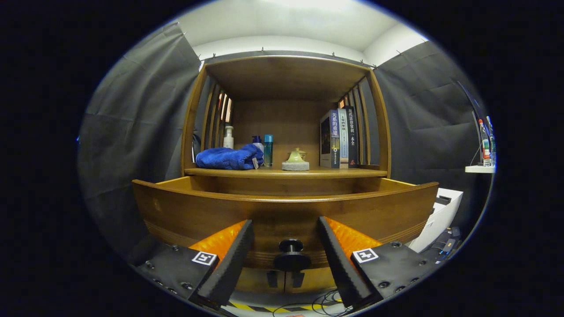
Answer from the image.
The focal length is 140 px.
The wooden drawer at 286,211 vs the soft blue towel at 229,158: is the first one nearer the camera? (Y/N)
Y
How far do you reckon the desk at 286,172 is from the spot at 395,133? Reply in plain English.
Estimated: 1.321 m.
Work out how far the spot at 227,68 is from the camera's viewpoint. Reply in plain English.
The depth is 0.356 m.
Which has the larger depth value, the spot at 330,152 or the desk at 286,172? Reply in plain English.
The spot at 330,152 is the more distant one.
